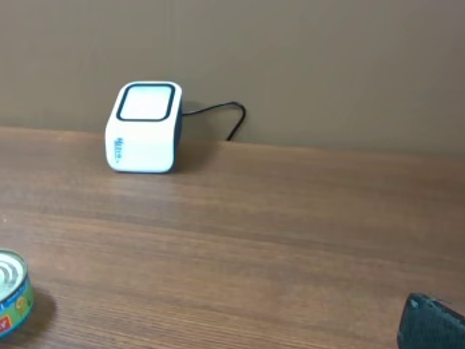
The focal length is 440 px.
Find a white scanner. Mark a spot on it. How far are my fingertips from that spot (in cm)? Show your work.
Where the fingertips would meet: pixel (190, 312), depth ≈ 9.5 cm
White scanner: pixel (143, 127), depth ≈ 54.7 cm
Forward = object depth - fingertip depth = 54.7 - 9.5 = 45.2 cm
Right of the fingertips ≈ -6.0 cm
Down from the fingertips ≈ -6.7 cm
Total distance = sqrt(forward^2 + right^2 + down^2) = sqrt(45.2^2 + (-6.0)^2 + (-6.7)^2) = 46.1 cm
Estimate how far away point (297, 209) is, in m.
0.47
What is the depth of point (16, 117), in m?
0.74
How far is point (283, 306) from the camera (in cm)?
34.3
